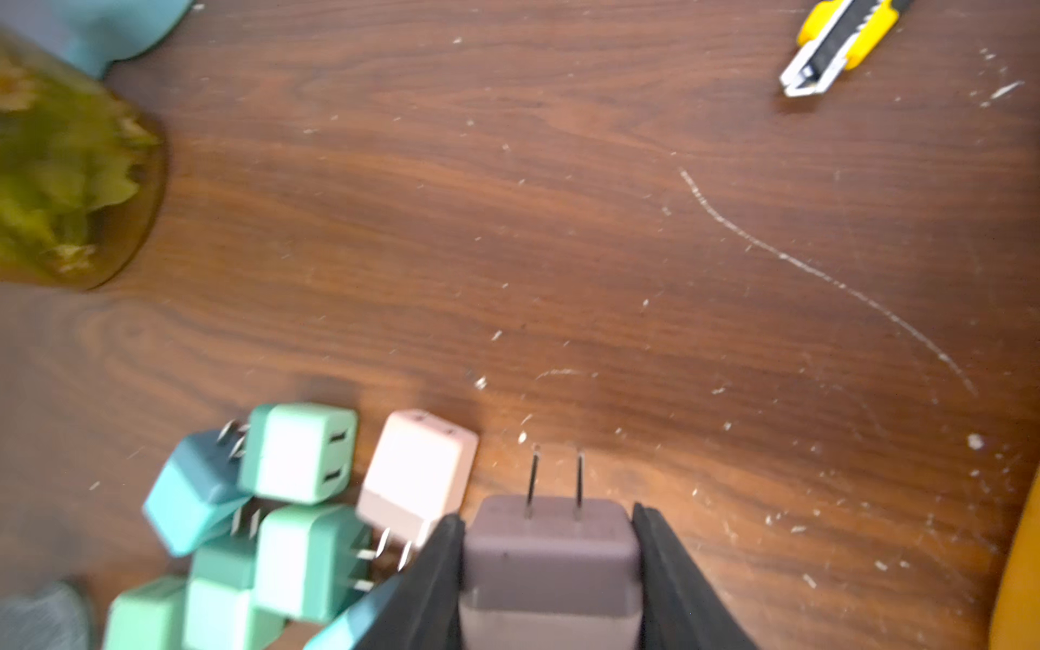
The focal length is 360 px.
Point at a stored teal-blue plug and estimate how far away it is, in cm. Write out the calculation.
Position in the image: (193, 502)
Edge pixels: (176, 446), (226, 532)
Span in pixels = √((226 − 176)² + (532 − 446)²) = 99 px
Actual span ≈ 5.1 cm
Distance from the camera = focal length × actual span / span in pixels = 360 × 5.1 / 99 = 18.5 cm
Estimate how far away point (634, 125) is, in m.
0.199
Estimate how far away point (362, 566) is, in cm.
18.9
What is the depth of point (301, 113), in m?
0.265
